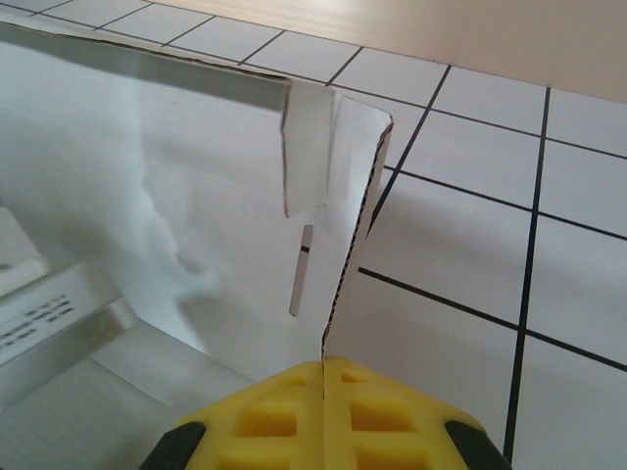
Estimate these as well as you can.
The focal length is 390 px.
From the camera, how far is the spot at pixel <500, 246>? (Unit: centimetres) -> Around 25 cm
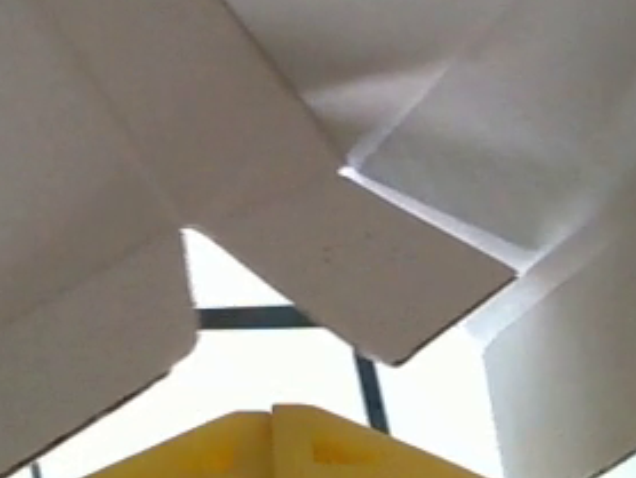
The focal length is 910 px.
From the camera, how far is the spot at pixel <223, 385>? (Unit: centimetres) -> Around 16 cm
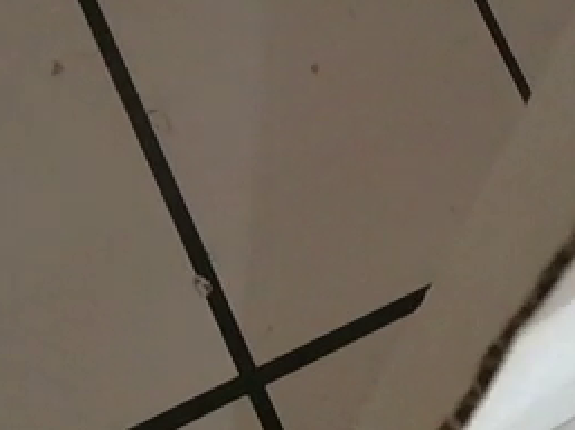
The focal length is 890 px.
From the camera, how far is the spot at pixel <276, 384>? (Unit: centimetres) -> Around 18 cm
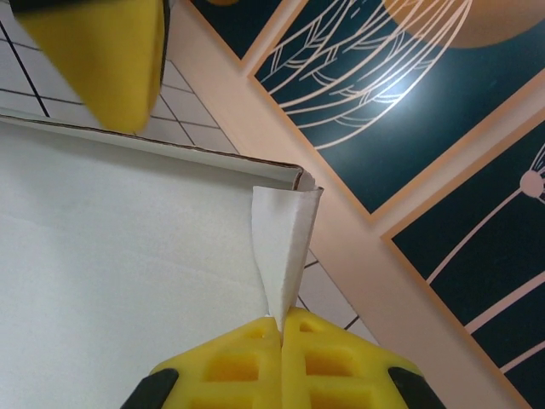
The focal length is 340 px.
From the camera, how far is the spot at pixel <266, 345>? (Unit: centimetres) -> Around 7 cm
